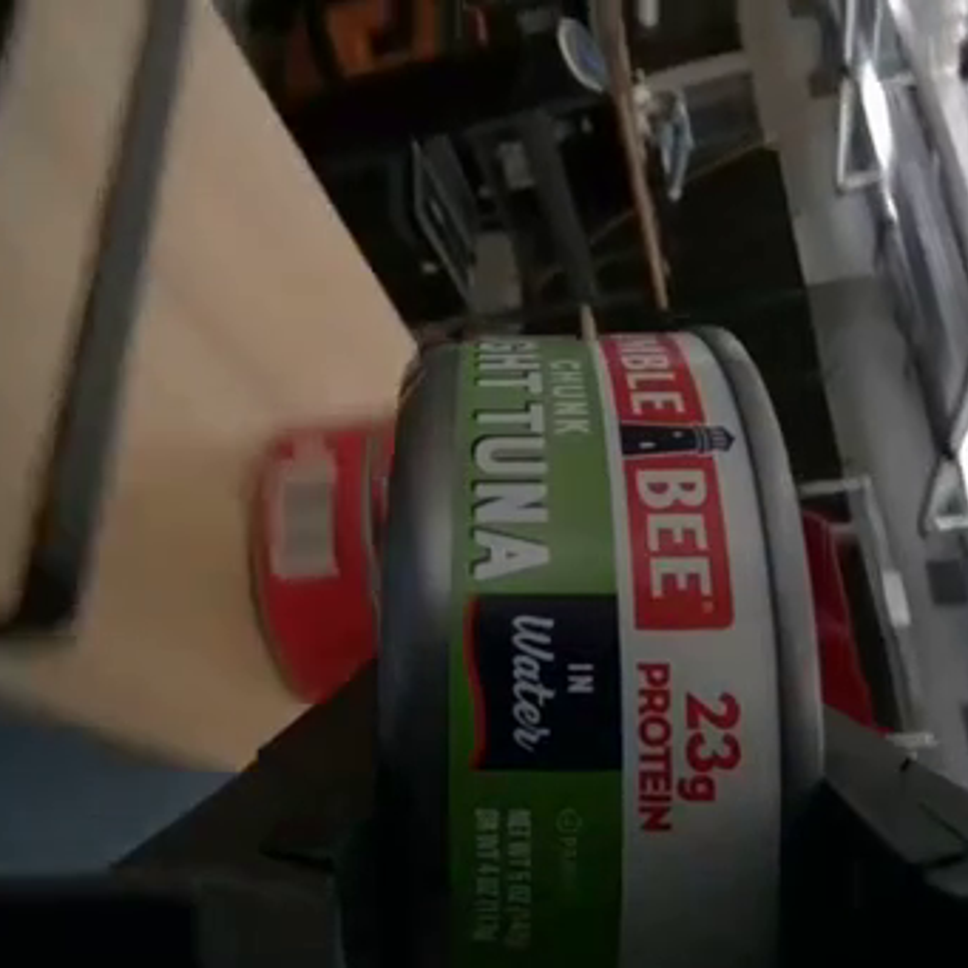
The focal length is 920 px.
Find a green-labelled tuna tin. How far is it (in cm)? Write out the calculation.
Pixel: (606, 699)
Endpoints: (381, 675), (816, 675)
Apparent size = 816 − 381 = 435 px
Physical size ≈ 3.5 cm
Distance from the camera = focal length × physical size / apparent size = 920 × 3.5 / 435 = 7.4 cm
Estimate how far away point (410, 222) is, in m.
2.131
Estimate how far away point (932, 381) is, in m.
4.365
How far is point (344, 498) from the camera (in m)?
0.252
